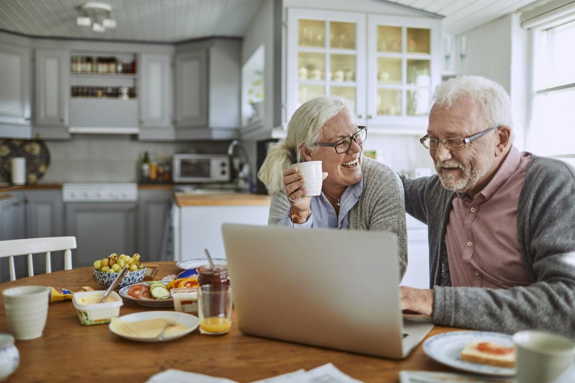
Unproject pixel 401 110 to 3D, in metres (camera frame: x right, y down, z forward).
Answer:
(0.85, -0.61, 3.61)

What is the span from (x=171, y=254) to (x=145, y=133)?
154 centimetres

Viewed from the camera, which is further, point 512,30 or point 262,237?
point 512,30

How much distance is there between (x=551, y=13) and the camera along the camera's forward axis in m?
2.96

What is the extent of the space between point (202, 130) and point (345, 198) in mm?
3688

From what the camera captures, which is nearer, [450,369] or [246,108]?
[450,369]

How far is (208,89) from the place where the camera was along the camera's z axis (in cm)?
498

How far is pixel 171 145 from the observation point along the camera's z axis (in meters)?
5.57

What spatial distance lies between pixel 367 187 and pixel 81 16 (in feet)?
11.8

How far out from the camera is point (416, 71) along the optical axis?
364 centimetres

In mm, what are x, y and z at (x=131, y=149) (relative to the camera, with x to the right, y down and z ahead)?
(-1786, -484, 5520)

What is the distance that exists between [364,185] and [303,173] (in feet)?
1.03

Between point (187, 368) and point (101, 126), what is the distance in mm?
4727

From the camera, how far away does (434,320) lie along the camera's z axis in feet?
3.43

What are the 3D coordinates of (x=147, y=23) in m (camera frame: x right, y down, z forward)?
(-1.27, -1.53, 4.39)

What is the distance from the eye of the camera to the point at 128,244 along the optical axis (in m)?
4.93

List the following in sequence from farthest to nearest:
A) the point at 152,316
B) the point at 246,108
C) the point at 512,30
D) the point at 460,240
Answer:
the point at 246,108, the point at 512,30, the point at 460,240, the point at 152,316

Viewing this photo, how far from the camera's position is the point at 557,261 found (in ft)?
3.57

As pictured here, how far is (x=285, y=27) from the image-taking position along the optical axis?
330cm

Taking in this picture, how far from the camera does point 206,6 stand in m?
3.88

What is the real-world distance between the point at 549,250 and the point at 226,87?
424 cm

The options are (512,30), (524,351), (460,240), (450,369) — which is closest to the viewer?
(524,351)
